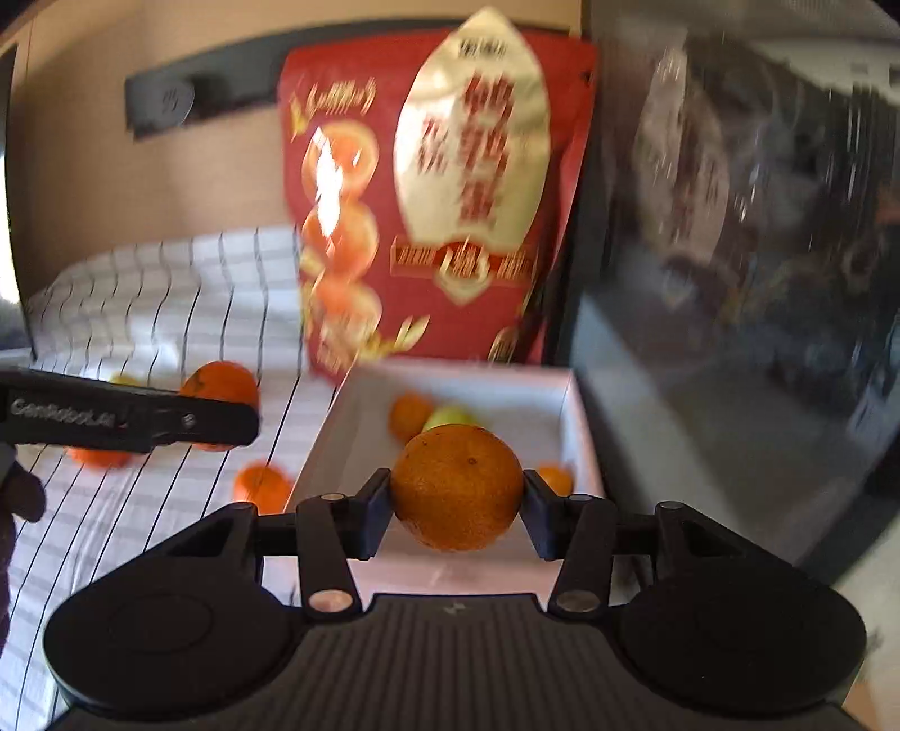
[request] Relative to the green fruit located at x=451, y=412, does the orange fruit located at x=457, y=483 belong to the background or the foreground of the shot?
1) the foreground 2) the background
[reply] 1) the foreground
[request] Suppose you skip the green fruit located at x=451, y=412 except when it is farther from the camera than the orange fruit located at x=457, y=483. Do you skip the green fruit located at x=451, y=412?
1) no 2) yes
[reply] 1) no
